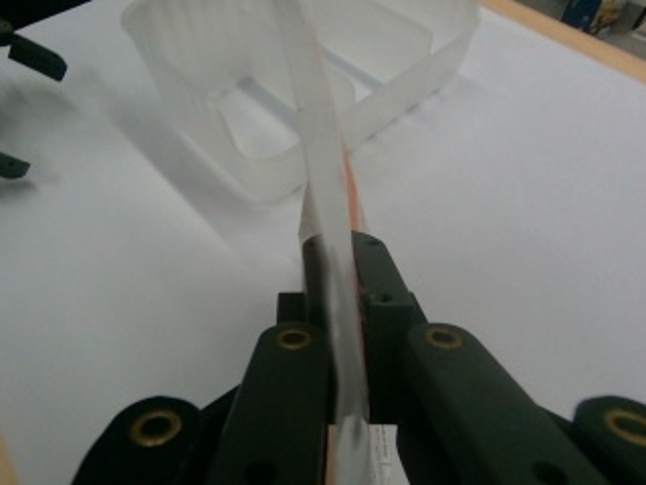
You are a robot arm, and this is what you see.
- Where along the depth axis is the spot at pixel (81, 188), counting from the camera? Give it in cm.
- About 31.6 cm.
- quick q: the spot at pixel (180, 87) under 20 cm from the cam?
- No.
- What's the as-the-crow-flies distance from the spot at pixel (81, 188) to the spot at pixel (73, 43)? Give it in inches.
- About 7.5 in.
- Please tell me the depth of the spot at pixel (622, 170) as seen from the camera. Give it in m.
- About 0.317 m.
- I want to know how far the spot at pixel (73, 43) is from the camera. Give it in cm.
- About 41.0 cm.
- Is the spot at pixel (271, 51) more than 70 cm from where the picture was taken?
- No.
